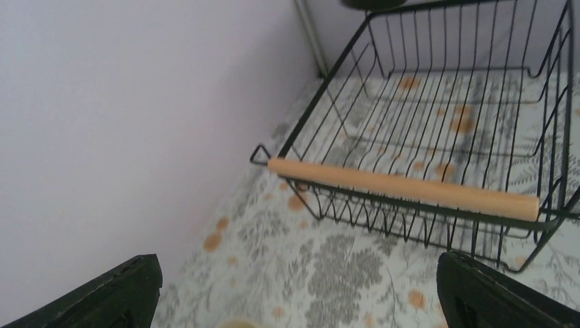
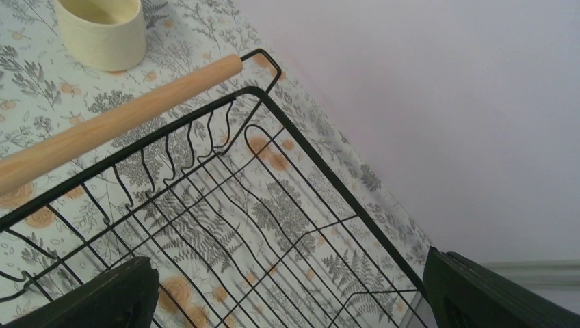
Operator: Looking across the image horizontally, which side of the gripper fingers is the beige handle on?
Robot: left
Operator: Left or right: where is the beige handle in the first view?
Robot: right
